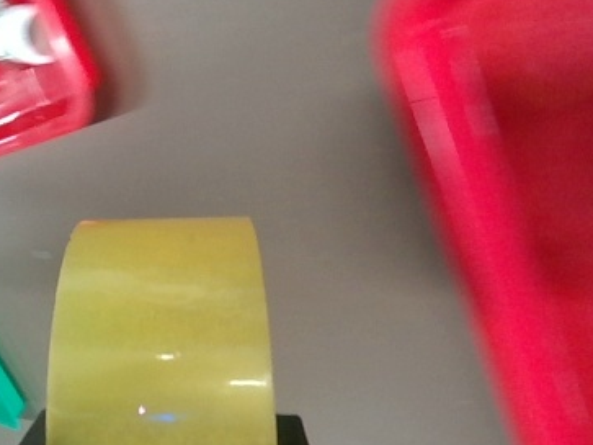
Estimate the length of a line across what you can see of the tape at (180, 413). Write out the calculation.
True size ≈ 4.9 cm
Opposite edges: (48, 416), (274, 411)
Apparent size = √((274 - 48)² + (416 - 411)²) = 226 px
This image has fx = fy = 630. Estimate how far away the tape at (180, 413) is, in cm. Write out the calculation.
Depth = focal length · true size / apparent size = 630 · 4.9 / 226 = 13.7 cm
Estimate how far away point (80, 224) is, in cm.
17.6
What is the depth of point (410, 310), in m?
0.39
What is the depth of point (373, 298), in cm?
40.8
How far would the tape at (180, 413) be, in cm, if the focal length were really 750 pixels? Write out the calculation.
Depth = focal length · true size / apparent size = 750 · 4.9 / 226 = 16.3 cm
